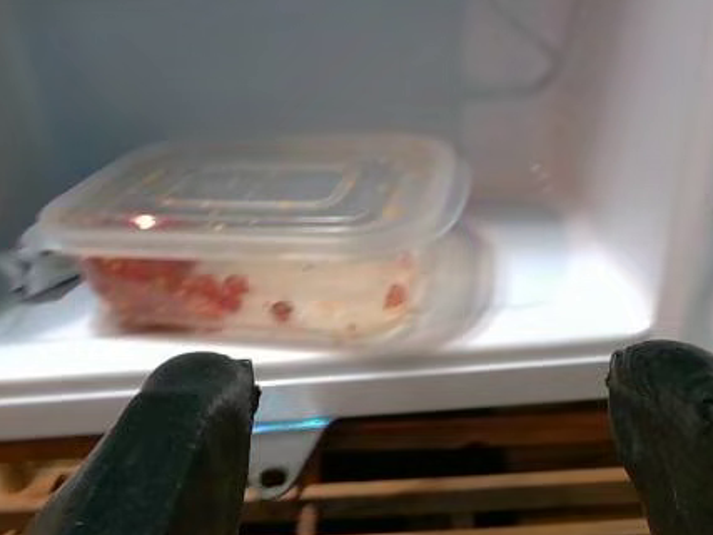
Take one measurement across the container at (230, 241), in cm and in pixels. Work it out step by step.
Actual size ≈ 17.9 cm
Edge pixels: (59, 247), (445, 234)
Apparent size = √((445 - 59)² + (247 - 234)²) = 386 px
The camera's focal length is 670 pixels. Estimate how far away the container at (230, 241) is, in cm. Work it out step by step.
Distance from the camera = focal length × actual size / apparent size = 670 × 17.9 / 386 = 31.1 cm
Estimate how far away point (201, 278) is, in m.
0.319
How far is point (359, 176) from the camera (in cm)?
34.5
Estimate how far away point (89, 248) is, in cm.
31.3
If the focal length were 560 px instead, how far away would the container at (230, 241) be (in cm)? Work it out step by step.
Distance from the camera = focal length × actual size / apparent size = 560 × 17.9 / 386 = 26.0 cm
